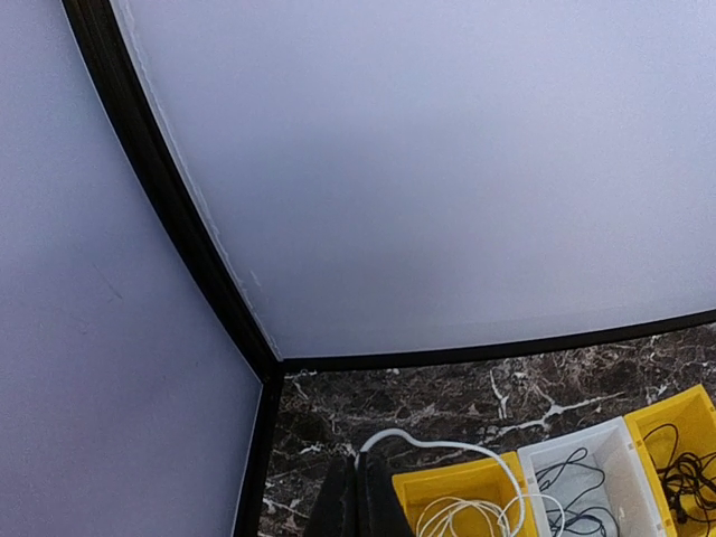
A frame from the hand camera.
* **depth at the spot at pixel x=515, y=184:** 13.5 in
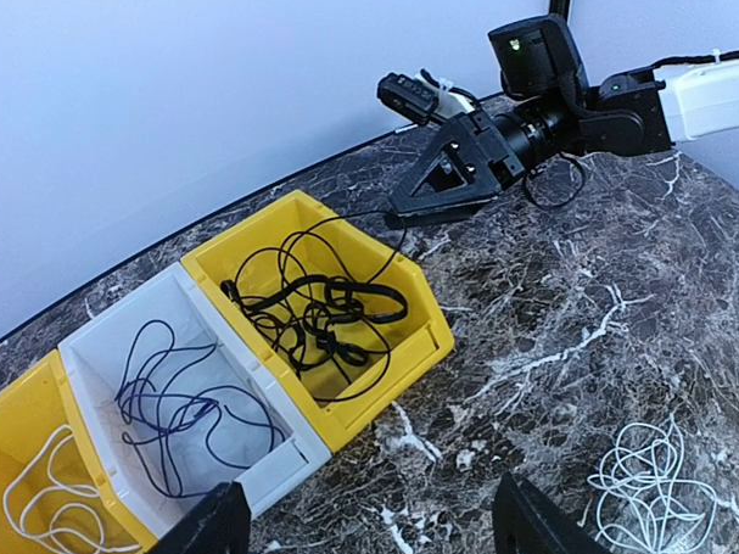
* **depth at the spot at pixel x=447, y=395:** 11.9 in
